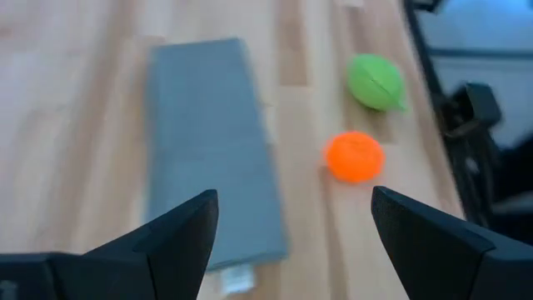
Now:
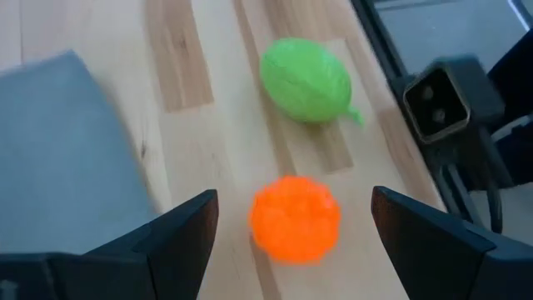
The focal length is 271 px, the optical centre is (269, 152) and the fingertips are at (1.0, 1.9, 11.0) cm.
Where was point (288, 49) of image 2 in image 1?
[369, 59]
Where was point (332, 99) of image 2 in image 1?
[391, 94]
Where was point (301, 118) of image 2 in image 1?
[370, 104]
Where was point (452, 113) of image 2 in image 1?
[467, 116]
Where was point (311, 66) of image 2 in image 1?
[383, 73]
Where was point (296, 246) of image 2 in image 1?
[355, 166]
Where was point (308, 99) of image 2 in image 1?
[376, 91]
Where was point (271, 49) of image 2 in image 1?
[358, 58]
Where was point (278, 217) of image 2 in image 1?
[347, 149]
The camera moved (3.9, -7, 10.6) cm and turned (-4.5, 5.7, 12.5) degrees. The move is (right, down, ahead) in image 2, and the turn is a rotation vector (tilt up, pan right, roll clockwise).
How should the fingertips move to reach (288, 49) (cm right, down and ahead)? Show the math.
Same point in image 1: (369, 59)
Lens distortion: small
Without the rotation = (369, 59) rotated by (4.5, -5.7, -12.5) degrees = (318, 21)
Parallax in x = 318 − 288 = 30 px
Pixels from centre = 318 − 269 = 49 px
Depth = (focal length × move right − pixels from centre × move ahead) / parallax = (271 × 3.9 − 49 × 10.6) / 30 = (1056.9 − 519.4) / 30 = 537.5 / 30 = 17.9 cm
Right of the camera = (x − centre x) × depth / focal length = (288 − 269) × 17.9 / 271 = 1.3 cm
Down from the camera = (y − centre y) × depth / focal length = (49 − 152) × 17.9 / 271 = -6.8 cm
Offset = (right, down, depth) − fingertips = (1.3, -6.8, 17.9) − (1.0, 1.9, 11.0) = (0.3, -8.7, 6.9) cm
Between the fingers? no
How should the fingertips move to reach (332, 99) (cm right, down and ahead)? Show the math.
Same point in image 1: (391, 94)
Lens distortion: small
Without the rotation = (391, 94) rotated by (4.5, -5.7, -12.5) degrees = (345, 52)
Parallax in y = 52 − 99 = -47 px
Pixels from centre = 52 − 152 = -100 px
Depth = (focal length × move down − pixels from centre × move ahead) / parallax = (271 × (-7) − (-100) × 10.6) / (-47) = (-1897 − (-1060)) / (-47) = -837 / (-47) = 17.8 cm
Right of the camera = (x − centre x) × depth / focal length = (332 − 269) × 17.8 / 271 = 4.1 cm
Down from the camera = (y − centre y) × depth / focal length = (99 − 152) × 17.8 / 271 = -3.5 cm
Offset = (right, down, depth) − fingertips = (4.1, -3.5, 17.8) − (1.0, 1.9, 11.0) = (3.1, -5.4, 6.8) cm
Between the fingers? no
